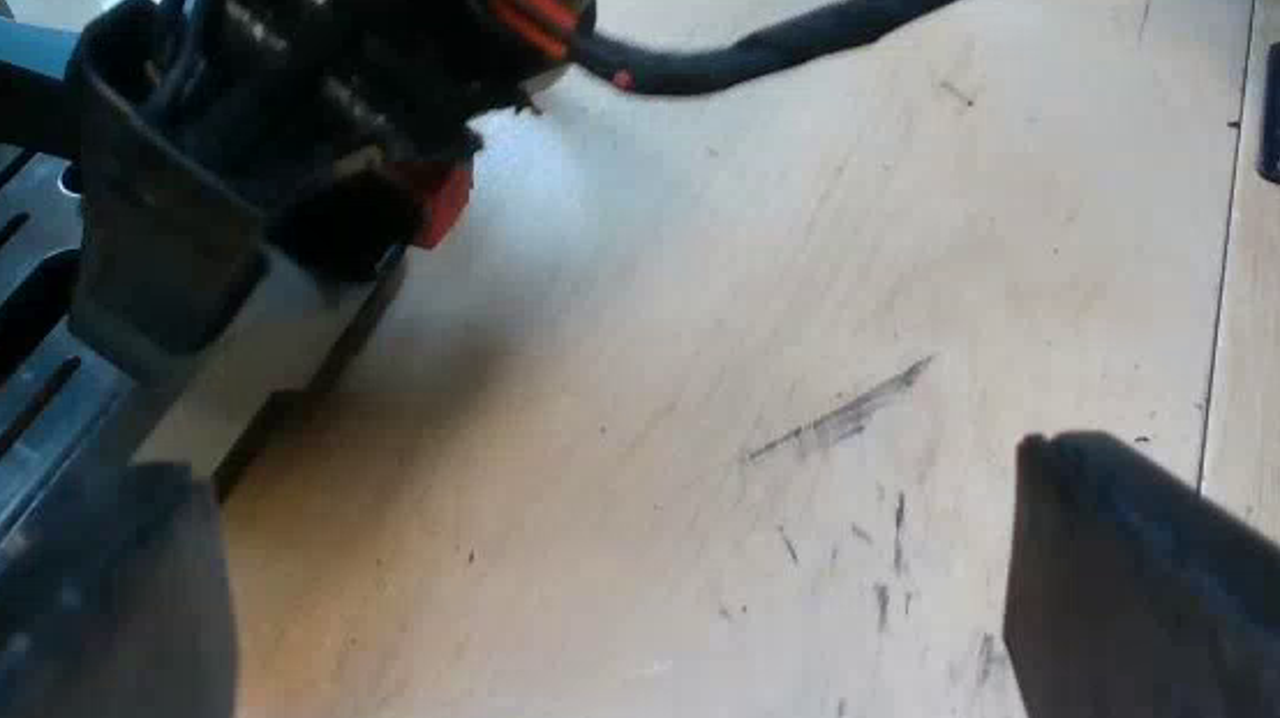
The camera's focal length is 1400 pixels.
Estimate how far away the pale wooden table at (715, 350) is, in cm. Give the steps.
Physical size ≈ 25.4 cm
Edge pixels: (366, 350), (1214, 350)
Size in pixels = 1214 − 366 = 848 px
Depth = focal length × physical size ÷ size in pixels = 1400 × 25.4 ÷ 848 = 41.9 cm
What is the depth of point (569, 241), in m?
0.464
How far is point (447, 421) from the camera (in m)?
0.410
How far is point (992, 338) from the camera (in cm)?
42.5
